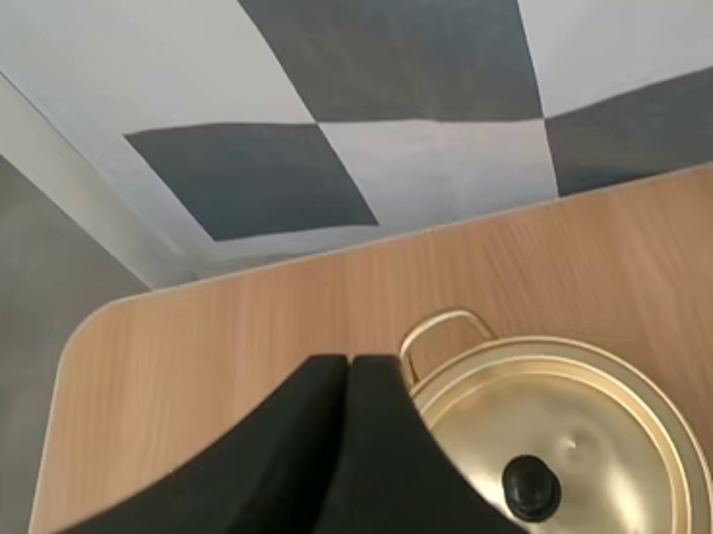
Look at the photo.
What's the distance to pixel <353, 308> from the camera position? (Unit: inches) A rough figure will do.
Estimated at 21 in.
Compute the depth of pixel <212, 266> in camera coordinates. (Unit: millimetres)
It's about 748 mm away.
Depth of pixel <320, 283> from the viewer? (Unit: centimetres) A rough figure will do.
Its depth is about 56 cm.
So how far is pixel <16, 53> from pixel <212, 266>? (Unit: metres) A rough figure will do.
Around 0.29 m.
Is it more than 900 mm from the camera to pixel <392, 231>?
No.
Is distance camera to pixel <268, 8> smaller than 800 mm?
Yes.
